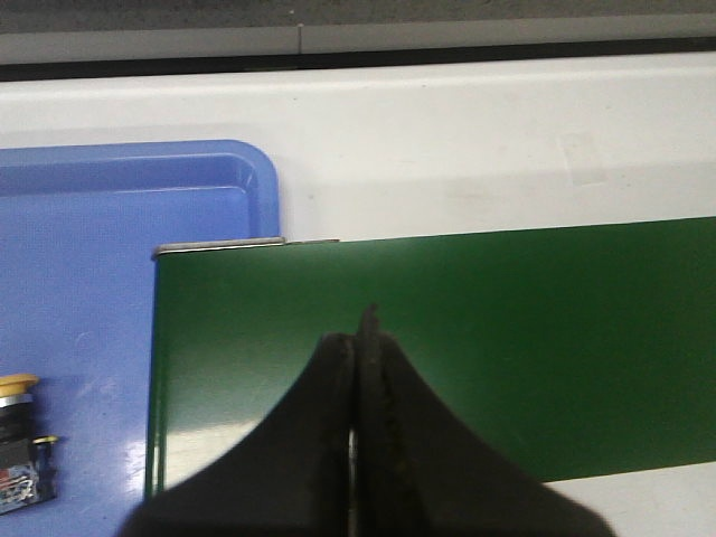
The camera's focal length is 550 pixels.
Relative to the camera, point (x=498, y=239) sits at a depth of 349 mm.
The camera is separated from point (x=585, y=426) by 313 mm.
The range from the camera to point (x=481, y=103) is 468 mm.
